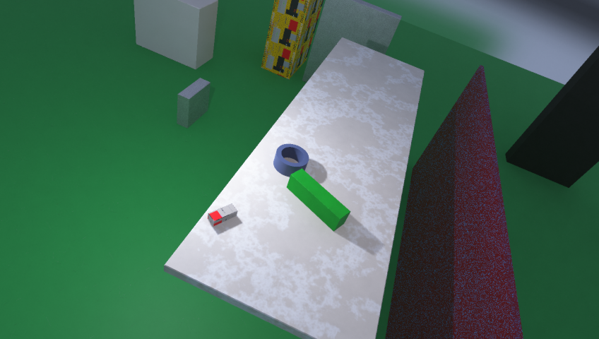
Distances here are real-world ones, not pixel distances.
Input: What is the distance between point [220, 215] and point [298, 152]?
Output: 36.5 cm
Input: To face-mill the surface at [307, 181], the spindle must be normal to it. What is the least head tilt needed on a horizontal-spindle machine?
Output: 90 deg
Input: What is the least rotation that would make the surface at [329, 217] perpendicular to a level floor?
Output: 0 deg
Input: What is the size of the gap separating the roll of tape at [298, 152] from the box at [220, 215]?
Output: 22.1 cm
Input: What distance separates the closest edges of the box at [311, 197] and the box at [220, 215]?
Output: 19.6 cm
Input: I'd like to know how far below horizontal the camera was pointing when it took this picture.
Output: 42 deg
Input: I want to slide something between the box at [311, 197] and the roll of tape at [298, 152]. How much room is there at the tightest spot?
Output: 1.9 cm
